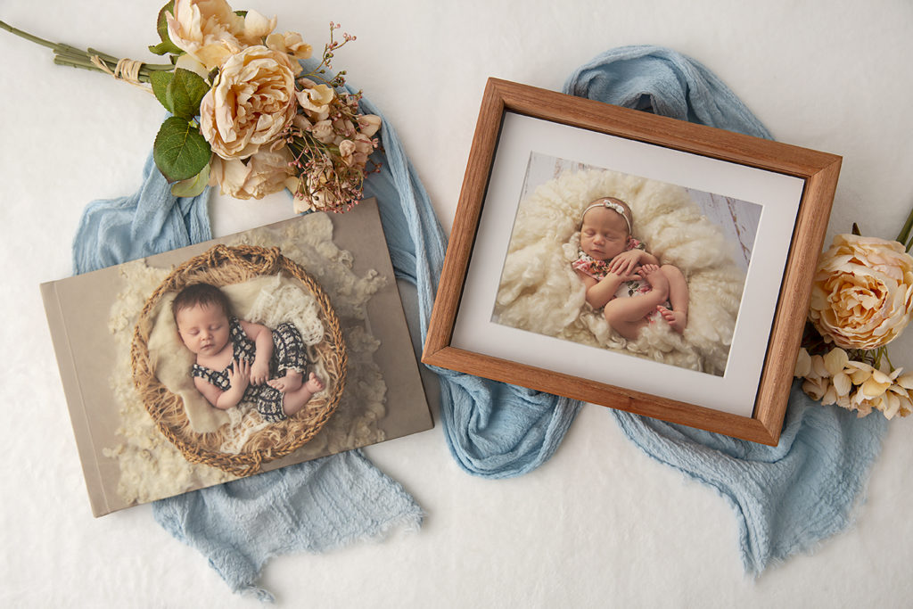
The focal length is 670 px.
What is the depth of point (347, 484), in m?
0.594
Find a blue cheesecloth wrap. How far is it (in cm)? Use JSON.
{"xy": [485, 408], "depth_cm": 58.7}
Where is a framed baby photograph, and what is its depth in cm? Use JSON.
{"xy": [630, 261], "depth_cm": 52.2}
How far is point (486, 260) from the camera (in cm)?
52.8
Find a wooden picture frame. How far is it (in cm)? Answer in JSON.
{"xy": [681, 152], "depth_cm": 53.3}
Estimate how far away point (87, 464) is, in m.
0.589
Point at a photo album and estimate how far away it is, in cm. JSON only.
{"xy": [235, 357], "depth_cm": 56.1}
